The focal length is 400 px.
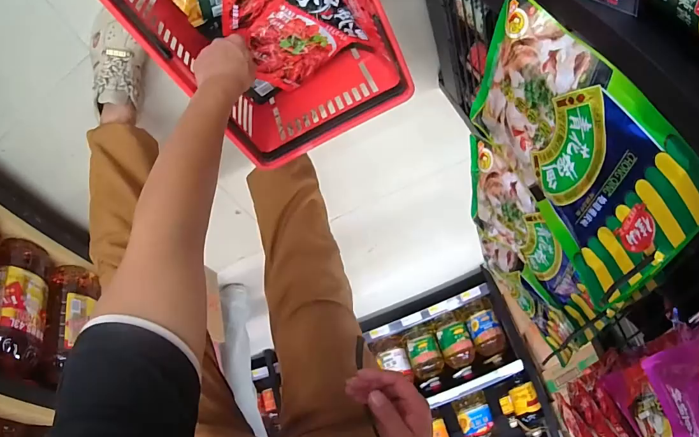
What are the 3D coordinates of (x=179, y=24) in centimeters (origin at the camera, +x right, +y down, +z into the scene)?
(-24.0, -27.2, 47.0)

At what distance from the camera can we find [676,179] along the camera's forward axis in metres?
0.202

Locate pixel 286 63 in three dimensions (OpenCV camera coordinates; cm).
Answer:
(-10.1, -24.8, 59.3)

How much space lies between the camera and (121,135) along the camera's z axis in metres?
0.540

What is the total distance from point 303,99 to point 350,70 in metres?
0.096

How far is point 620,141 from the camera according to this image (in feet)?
0.784

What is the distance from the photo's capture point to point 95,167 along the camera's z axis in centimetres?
53.8

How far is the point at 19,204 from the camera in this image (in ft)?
2.114

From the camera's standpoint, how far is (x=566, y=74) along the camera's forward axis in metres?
0.266

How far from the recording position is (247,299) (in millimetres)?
1292

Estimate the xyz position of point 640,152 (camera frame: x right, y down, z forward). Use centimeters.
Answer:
(21.2, -4.4, 22.6)

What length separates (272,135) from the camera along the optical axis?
661 mm

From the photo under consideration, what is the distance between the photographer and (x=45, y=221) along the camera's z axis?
0.711m

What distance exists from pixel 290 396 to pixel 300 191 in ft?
1.229
